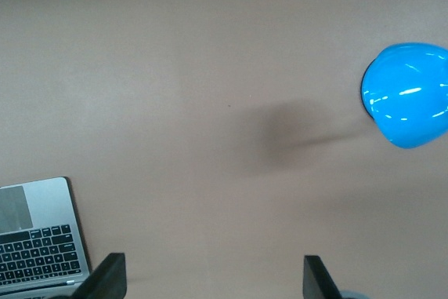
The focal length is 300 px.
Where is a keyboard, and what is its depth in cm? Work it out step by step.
Pixel: (34, 255)
Edges: (25, 230), (33, 280)
Span in pixels = sqrt((33 - 25)^2 + (280 - 230)^2) = 51 px
True span ≈ 10.2 cm
Distance = focal length * true span / span in pixels = 300 * 10.2 / 51 = 60.0 cm
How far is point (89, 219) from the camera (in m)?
0.585
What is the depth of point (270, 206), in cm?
57.8
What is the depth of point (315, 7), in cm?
53.4
